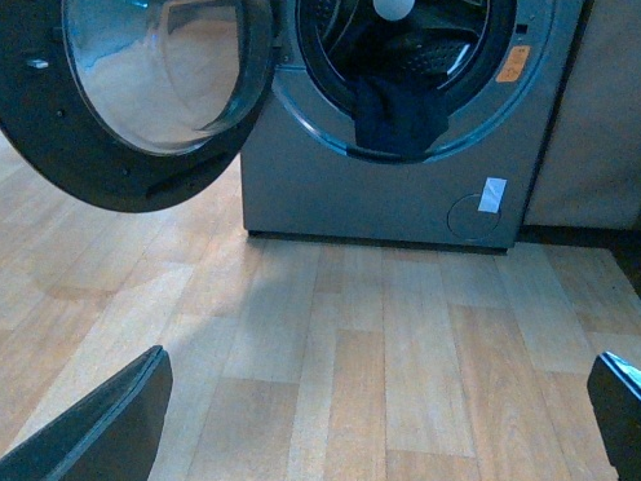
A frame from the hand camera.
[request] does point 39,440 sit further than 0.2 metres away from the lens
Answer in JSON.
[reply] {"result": false}
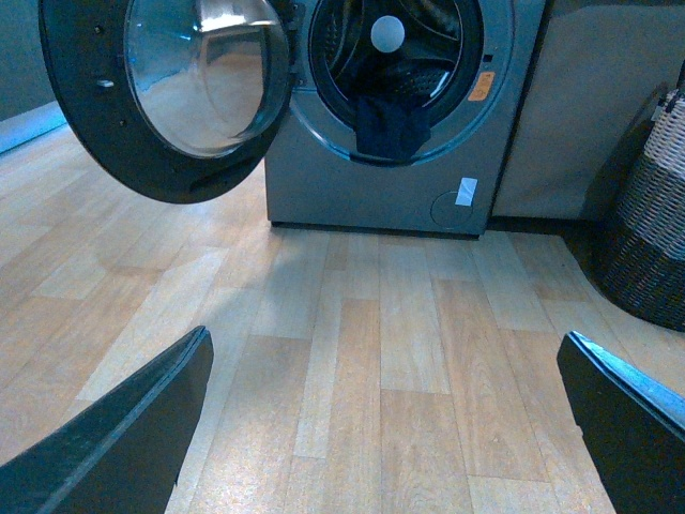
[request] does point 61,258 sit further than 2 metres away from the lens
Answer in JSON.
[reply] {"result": false}
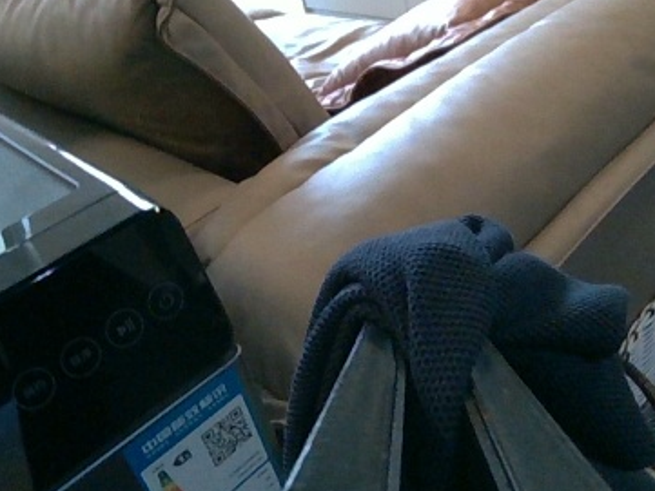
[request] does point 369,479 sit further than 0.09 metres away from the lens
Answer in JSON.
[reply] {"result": false}
